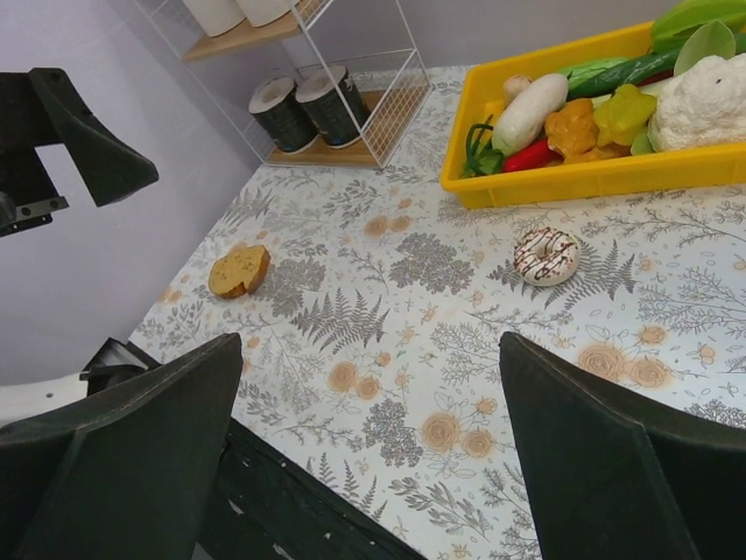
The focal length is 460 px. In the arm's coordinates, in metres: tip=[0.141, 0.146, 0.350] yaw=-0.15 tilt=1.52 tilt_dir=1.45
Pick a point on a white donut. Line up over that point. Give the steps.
White donut: pixel (548, 253)
Going straight down, the gripper lands at: (546, 517)
Offset right in the image ≈ 0.060 m
Offset up in the image ≈ 0.259 m
Image right, in the arm's axes = (cos(yaw), sin(yaw)) = (cos(-0.15), sin(-0.15)) = (0.989, -0.149)
Image up, in the arm's axes = (-sin(yaw), cos(yaw)) = (0.149, 0.989)
Move = offset right · image right + offset up · image up = 0.060 · (0.989, -0.149) + 0.259 · (0.149, 0.989) = (0.098, 0.247) m
Target = tip + move = (0.141, 0.146) + (0.098, 0.247) = (0.239, 0.393) m
Length of the move = √(0.098² + 0.247²) = 0.266 m
Lined up to begin with (within 0.02 m)? 0.266 ≥ 0.02, so no
